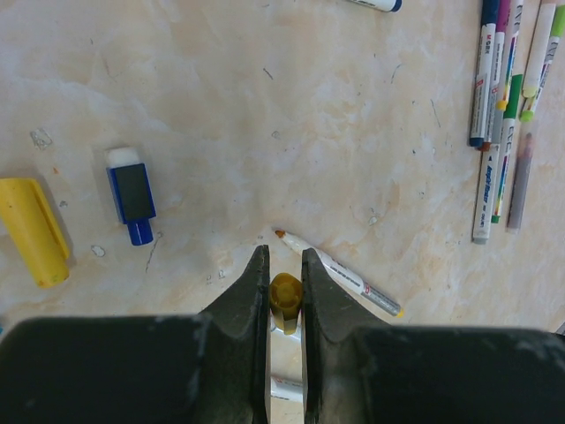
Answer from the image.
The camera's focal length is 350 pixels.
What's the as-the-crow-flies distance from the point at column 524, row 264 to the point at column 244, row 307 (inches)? 17.3 inches
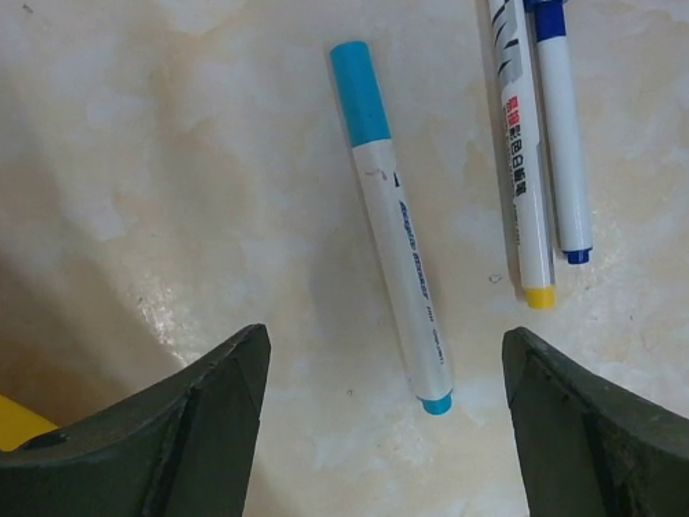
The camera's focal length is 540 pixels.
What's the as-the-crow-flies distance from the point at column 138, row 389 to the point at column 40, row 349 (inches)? 1.4 inches
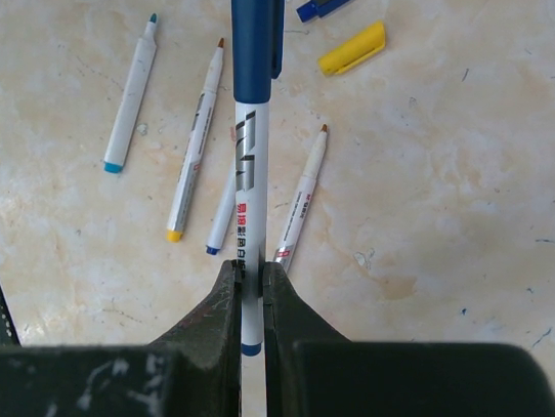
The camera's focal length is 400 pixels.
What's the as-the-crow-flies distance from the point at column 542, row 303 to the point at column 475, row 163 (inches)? 3.3 inches
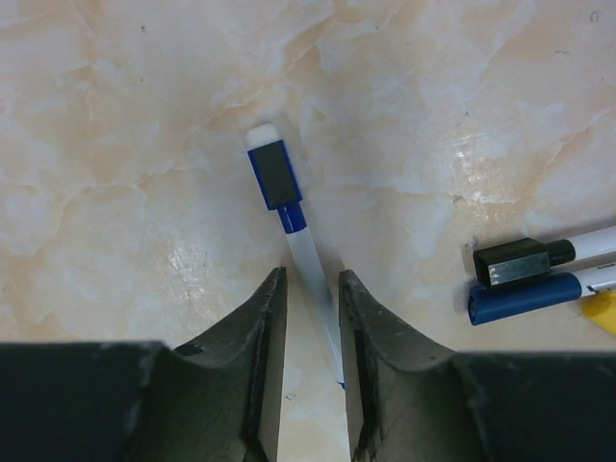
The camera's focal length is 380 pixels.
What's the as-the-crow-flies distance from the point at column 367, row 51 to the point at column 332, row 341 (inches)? 4.5 inches
